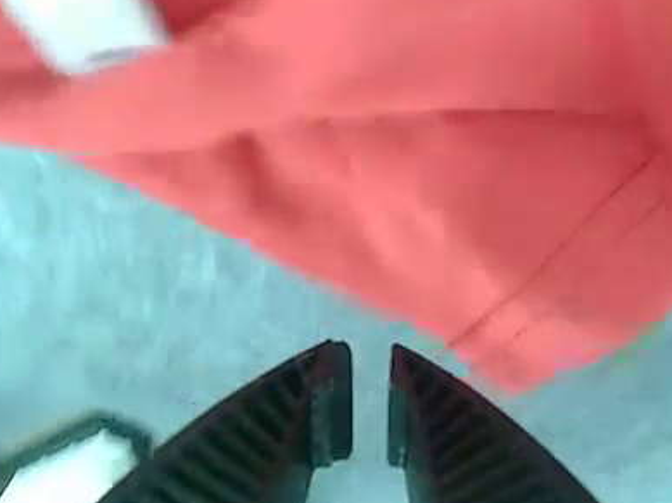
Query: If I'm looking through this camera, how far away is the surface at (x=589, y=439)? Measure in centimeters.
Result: 21.2
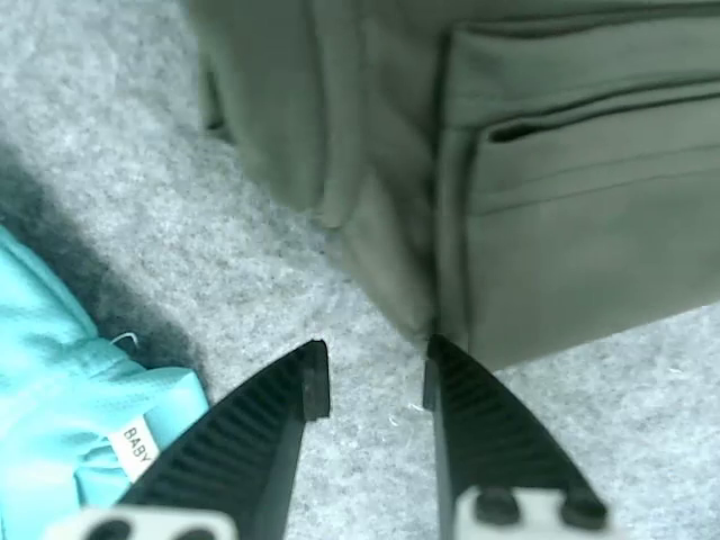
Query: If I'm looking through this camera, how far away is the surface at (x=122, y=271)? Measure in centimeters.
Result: 13.3
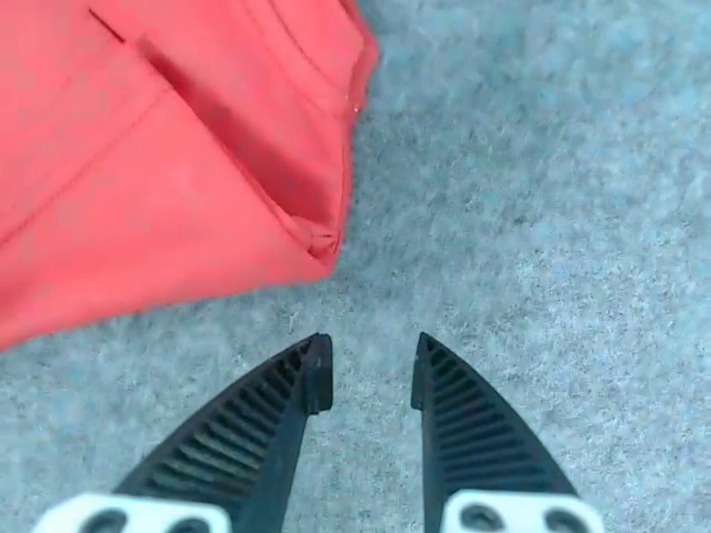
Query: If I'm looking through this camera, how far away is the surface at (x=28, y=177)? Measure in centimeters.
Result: 14.8
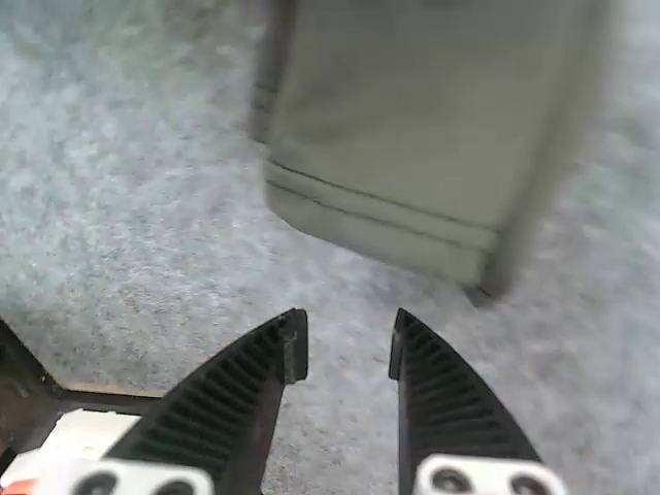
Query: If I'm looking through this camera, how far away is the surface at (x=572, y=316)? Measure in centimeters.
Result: 19.3
